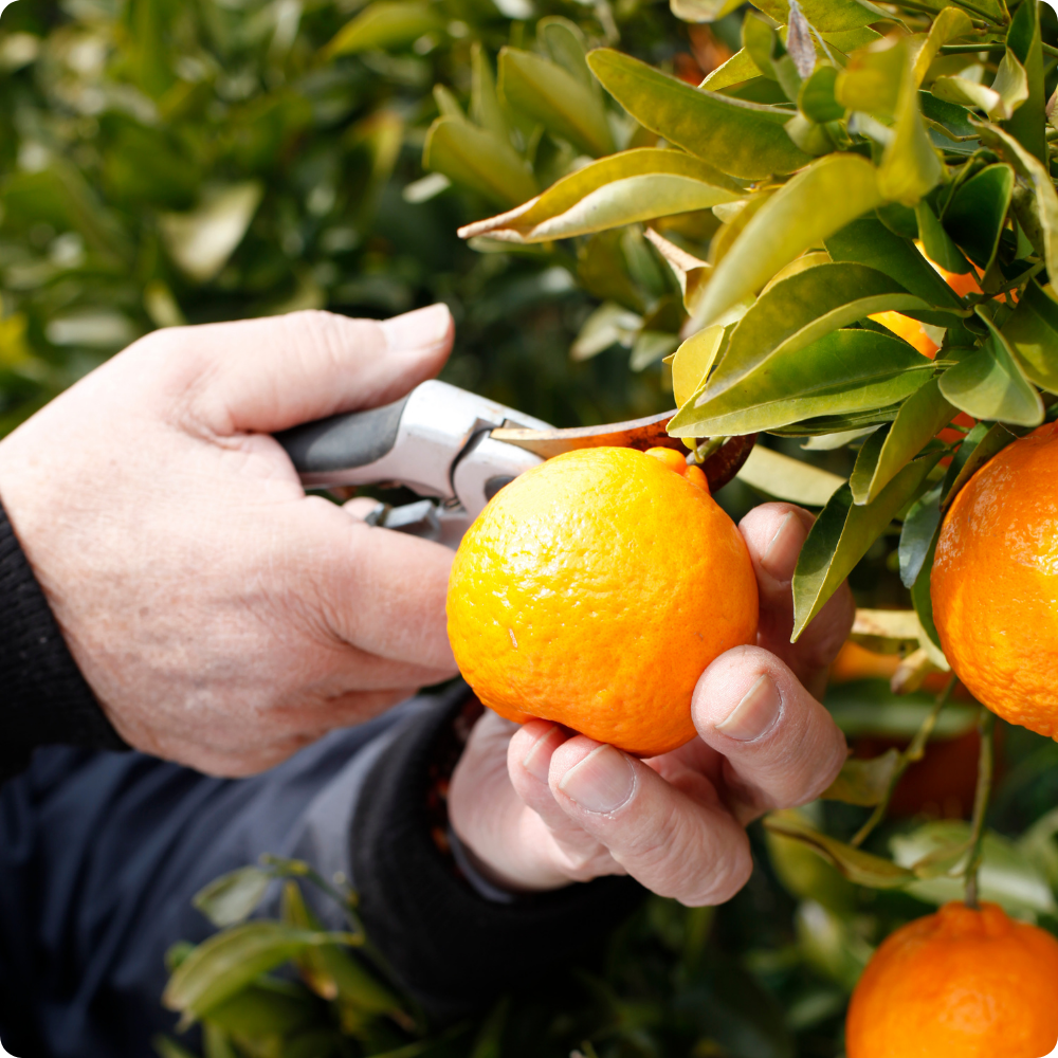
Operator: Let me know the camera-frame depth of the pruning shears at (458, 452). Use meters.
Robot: 0.391 m
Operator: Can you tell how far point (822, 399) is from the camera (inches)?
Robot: 11.5 in
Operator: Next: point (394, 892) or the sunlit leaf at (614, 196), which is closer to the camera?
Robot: the sunlit leaf at (614, 196)
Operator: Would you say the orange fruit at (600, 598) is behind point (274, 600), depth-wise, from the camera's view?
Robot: no
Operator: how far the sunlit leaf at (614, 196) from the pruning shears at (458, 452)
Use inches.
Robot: 5.0 in
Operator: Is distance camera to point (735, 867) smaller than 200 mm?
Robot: no
